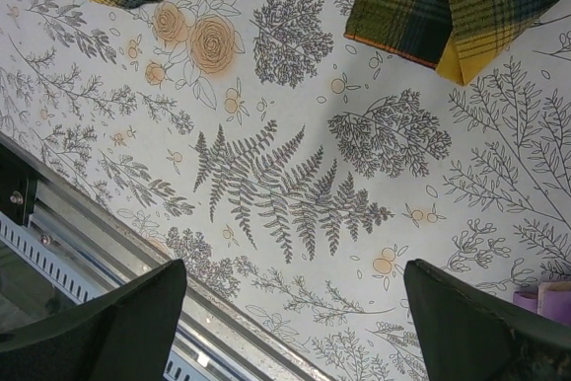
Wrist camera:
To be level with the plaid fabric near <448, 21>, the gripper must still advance 0.123 metres.
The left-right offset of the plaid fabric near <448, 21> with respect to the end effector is 0.079 metres right.
